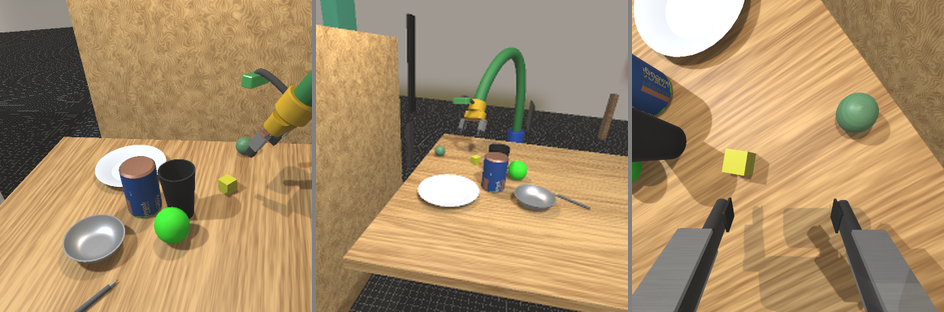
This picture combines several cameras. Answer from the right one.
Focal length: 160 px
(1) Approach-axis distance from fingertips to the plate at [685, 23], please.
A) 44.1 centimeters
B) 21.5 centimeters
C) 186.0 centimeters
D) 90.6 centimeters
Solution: B
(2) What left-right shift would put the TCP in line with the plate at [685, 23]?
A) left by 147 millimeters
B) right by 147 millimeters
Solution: A
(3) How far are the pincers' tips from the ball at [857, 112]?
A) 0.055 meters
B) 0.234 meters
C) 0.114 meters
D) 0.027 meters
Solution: C
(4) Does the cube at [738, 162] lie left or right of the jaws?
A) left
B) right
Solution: A
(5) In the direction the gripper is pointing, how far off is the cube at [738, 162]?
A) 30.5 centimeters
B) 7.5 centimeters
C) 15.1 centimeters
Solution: B
